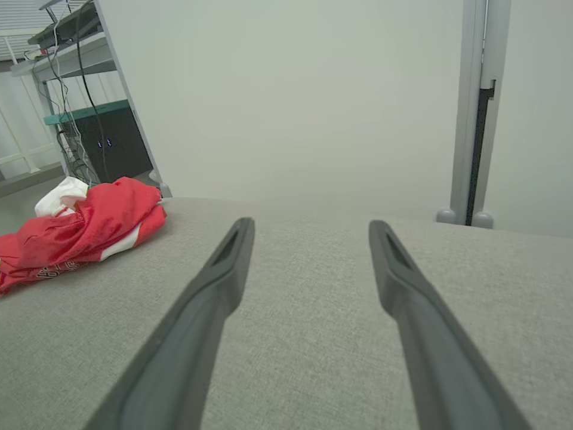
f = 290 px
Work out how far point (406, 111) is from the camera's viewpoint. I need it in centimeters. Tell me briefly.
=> Approximately 55.6 centimeters.
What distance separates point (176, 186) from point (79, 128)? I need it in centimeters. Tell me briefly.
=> 118.0 centimeters
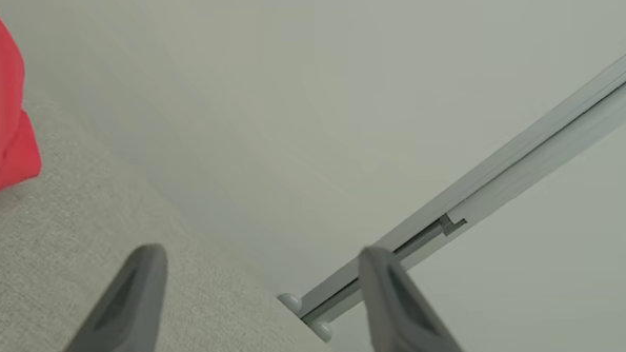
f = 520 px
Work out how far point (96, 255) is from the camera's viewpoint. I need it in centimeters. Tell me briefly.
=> Approximately 30.2 centimeters.
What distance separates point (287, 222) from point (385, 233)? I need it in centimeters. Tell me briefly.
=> 13.8 centimeters
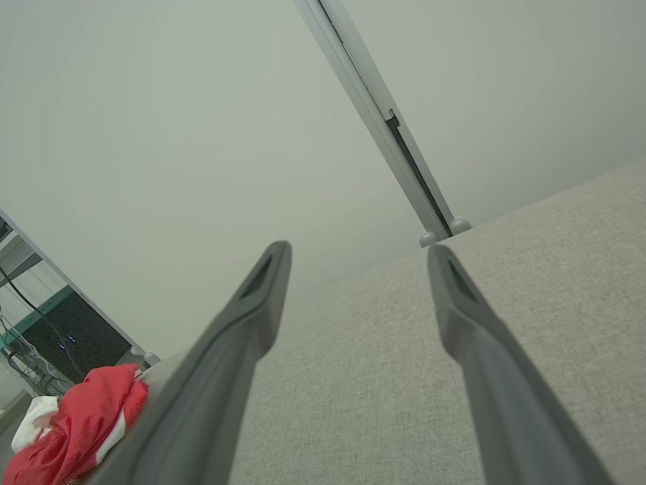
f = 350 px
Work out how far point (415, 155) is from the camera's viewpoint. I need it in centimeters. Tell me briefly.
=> Approximately 63.9 centimeters.
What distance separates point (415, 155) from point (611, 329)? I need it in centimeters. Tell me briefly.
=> 49.6 centimeters
